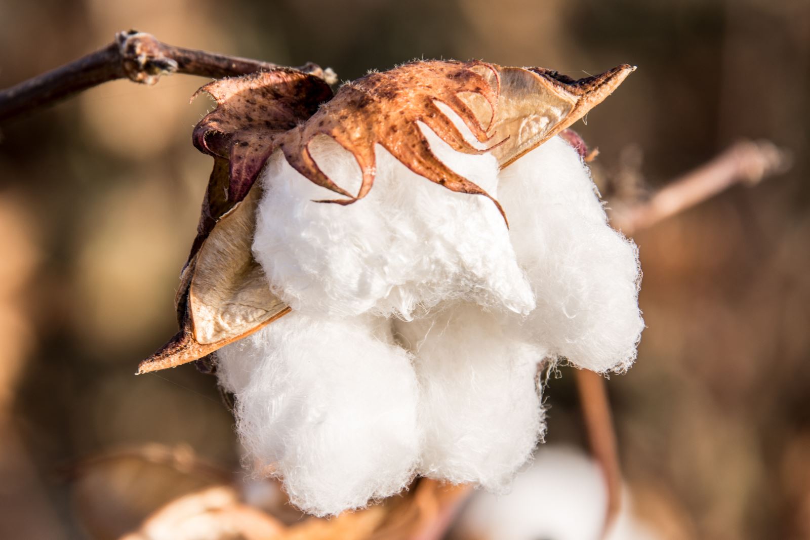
depth from camera for the tan dried husk
In inches, please.

5.0

What's the end-to-end length of the tan dried husk (inches)?

3.4

